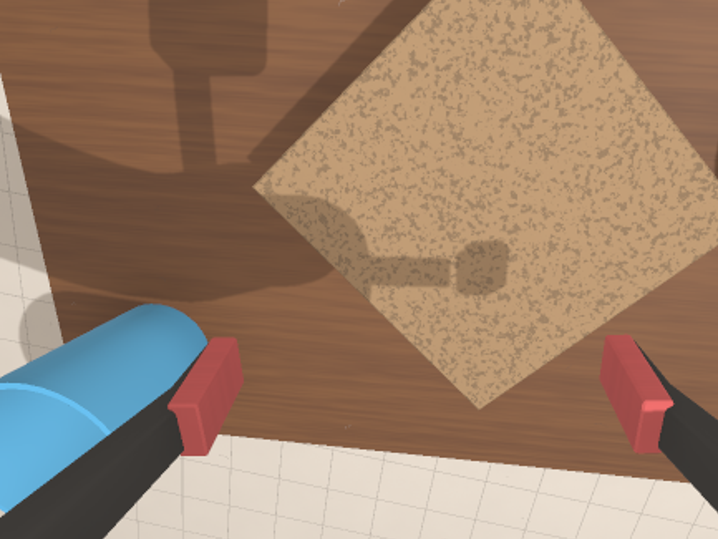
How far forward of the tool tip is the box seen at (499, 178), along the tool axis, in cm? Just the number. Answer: 8
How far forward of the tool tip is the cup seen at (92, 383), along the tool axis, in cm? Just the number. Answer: 7
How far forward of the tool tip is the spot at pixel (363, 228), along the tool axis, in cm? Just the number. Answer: 9
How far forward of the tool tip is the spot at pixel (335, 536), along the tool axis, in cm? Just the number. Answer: 15
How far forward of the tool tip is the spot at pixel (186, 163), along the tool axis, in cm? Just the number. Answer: 16
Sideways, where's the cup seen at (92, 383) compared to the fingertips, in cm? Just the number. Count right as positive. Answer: -14
